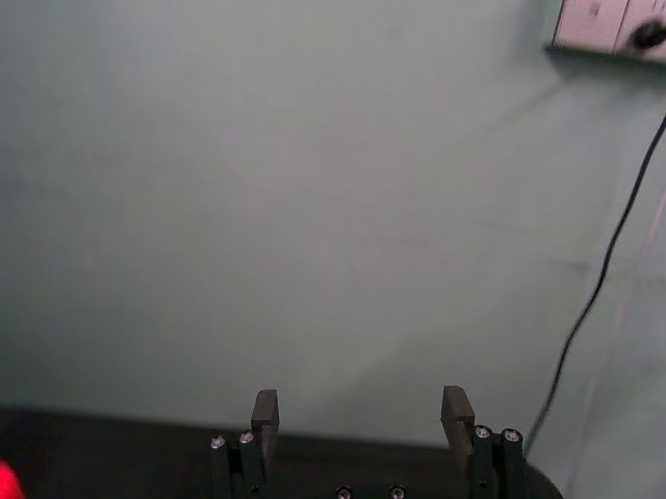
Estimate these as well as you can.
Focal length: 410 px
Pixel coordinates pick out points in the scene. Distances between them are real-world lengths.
- Euclidean the spot at (559, 109)–the spot at (284, 334): 565 millimeters
- more remote of the spot at (44, 447) and the spot at (16, 115): The spot at (16, 115)
- Distance (the spot at (596, 481), the spot at (16, 115)): 1259 millimeters
- straight-line distance the spot at (599, 134) to the spot at (574, 16): 179 millimeters
- the spot at (284, 334) vs the spot at (574, 16) closest: The spot at (574, 16)
- farther of the spot at (596, 481) and the spot at (559, 109): The spot at (596, 481)
- the spot at (599, 134) depth: 625 millimeters
